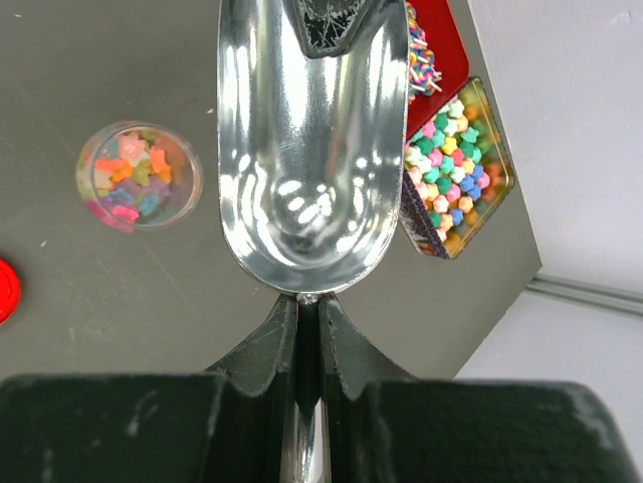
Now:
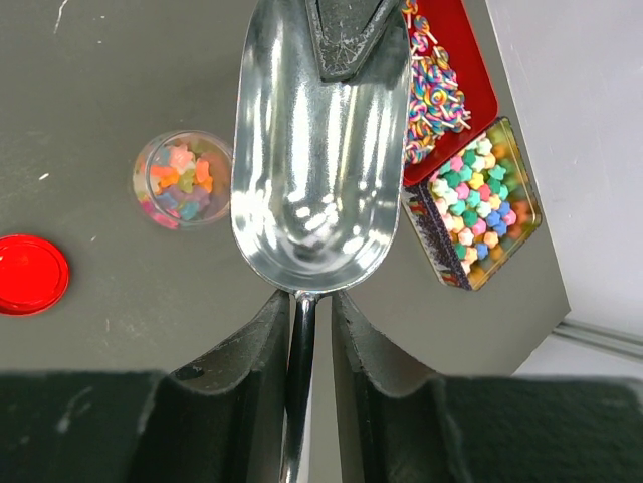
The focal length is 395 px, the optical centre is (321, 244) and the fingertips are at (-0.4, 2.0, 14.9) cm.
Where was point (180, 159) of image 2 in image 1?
[131, 149]
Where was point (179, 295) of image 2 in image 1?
[147, 294]
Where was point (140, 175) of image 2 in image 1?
[85, 170]
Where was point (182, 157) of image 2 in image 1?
[133, 147]
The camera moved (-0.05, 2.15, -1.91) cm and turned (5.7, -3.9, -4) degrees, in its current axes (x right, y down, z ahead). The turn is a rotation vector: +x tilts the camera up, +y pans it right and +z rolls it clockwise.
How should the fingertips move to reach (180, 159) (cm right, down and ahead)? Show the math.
Match in image 1: (131, 149)
Lens distortion: small
Corrected for the turn = (131, 149) rotated by (-5.7, 3.9, 4) degrees = (172, 180)
Shift in y = 180 − 159 = 21 px
Pixels from centre = 180 − 244 = -64 px
Depth = (focal length × move down − pixels from centre × move ahead) / shift = (395 × 2.15 − (-64) × (-1.91)) / 21 = (849.25 − 122.24) / 21 = 727.01 / 21 = 34.6 cm
Right of the camera = (x − centre x) × depth / focal length = (180 − 321) × 34.6 / 395 = -12.4 cm
Down from the camera = (y − centre y) × depth / focal length = (159 − 244) × 34.6 / 395 = -7.4 cm
Offset = (right, down, depth) − fingertips = (-12.4, -7.4, 34.6) − (-0.4, 2.0, 14.9) = (-12.0, -9.4, 19.7) cm
Between the fingers? no
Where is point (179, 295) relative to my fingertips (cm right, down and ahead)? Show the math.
Match in image 1: (147, 294)
Lens distortion: small
Corrected for the turn = (147, 294) rotated by (-5.7, 3.9, 4) degrees = (171, 321)
Shift in y = 321 − 295 = 26 px
Pixels from centre = 321 − 244 = 77 px
Depth = (focal length × move down − pixels from centre × move ahead) / shift = (395 × 2.15 − 77 × (-1.91)) / 26 = (849.25 − (-147.07)) / 26 = 996.32 / 26 = 38.3 cm
Right of the camera = (x − centre x) × depth / focal length = (179 − 321) × 38.3 / 395 = -13.8 cm
Down from the camera = (y − centre y) × depth / focal length = (295 − 244) × 38.3 / 395 = 4.9 cm
Offset = (right, down, depth) − fingertips = (-13.8, 4.9, 38.3) − (-0.4, 2.0, 14.9) = (-13.4, 2.9, 23.4) cm
Between the fingers? no
